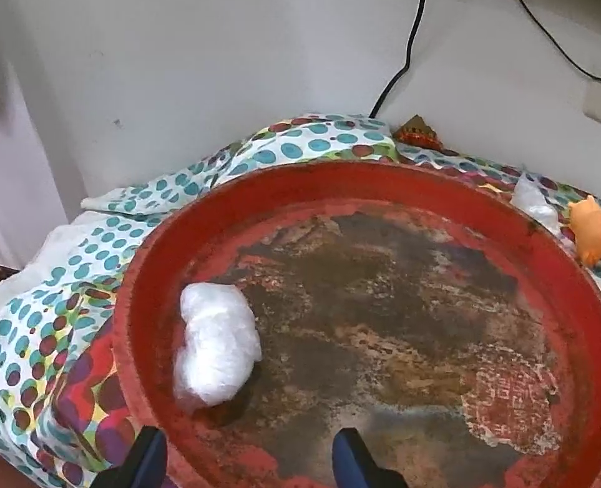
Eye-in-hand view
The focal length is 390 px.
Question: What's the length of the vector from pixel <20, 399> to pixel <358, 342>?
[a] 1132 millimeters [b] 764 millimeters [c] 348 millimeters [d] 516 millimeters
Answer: [c]

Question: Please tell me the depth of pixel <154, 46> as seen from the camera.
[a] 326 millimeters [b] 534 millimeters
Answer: [b]

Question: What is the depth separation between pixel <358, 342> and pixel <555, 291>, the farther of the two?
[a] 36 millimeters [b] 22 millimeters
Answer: [a]

